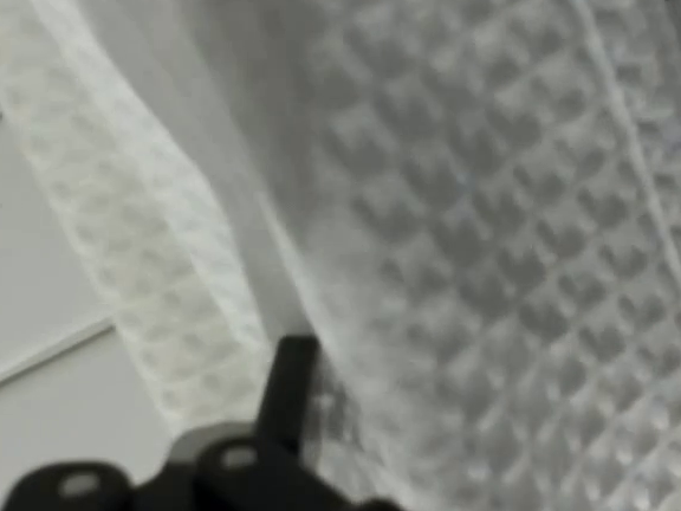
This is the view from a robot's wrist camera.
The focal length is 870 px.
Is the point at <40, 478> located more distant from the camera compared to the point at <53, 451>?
Nope
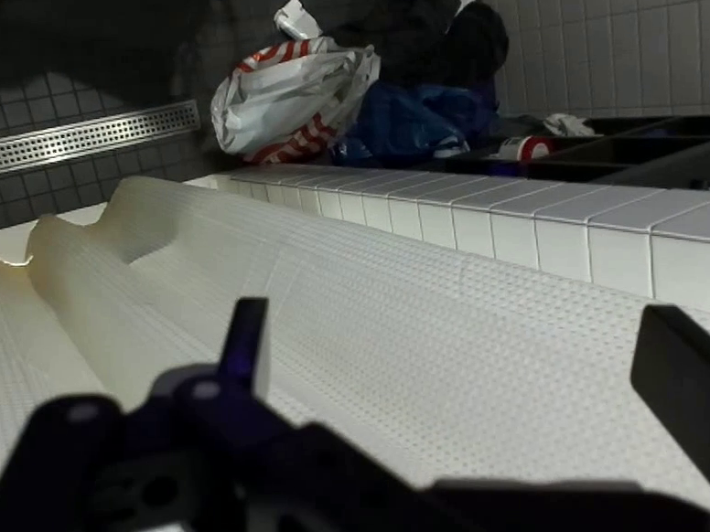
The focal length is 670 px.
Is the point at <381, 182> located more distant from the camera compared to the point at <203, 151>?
Nope
